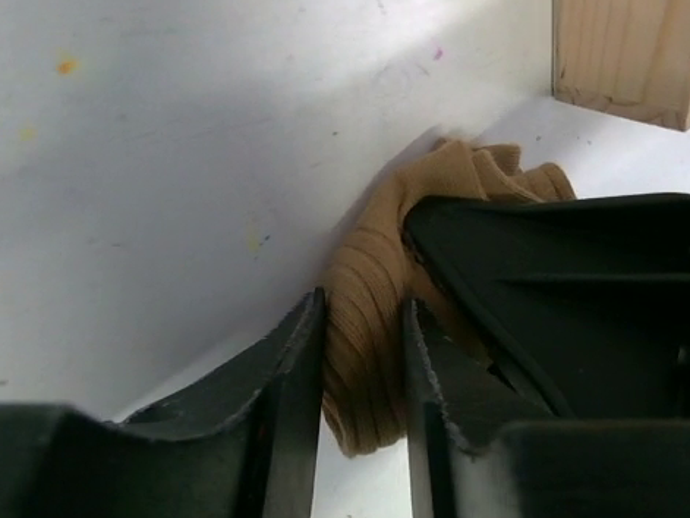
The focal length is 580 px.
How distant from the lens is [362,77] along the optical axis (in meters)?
0.147

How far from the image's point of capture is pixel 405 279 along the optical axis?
157 millimetres

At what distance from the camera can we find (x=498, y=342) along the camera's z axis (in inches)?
4.97

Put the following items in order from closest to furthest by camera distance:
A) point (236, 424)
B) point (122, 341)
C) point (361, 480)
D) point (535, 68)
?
point (236, 424) → point (122, 341) → point (535, 68) → point (361, 480)

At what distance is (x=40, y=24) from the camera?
100 millimetres

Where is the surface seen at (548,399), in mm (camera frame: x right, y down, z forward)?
(41, 29, 114)

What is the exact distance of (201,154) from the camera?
0.128 meters

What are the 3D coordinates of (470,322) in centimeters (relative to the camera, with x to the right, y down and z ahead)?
(3.0, 1.5, 13.6)

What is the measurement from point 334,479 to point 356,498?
0.022 meters

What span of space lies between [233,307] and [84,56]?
2.72 inches

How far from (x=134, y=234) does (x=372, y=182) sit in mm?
68

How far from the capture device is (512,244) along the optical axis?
0.145 m

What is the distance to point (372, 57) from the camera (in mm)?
147

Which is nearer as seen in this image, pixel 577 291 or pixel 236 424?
pixel 236 424

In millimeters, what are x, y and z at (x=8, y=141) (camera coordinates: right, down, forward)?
(-59, -21, 104)

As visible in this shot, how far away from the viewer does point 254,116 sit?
0.132 meters

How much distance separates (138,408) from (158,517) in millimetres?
25

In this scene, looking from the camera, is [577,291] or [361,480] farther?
[361,480]

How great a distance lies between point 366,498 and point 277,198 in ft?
0.462

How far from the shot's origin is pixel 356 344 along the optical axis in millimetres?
152

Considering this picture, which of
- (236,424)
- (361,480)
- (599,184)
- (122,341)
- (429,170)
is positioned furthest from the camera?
(599,184)

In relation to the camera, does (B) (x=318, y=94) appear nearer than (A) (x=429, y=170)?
Yes
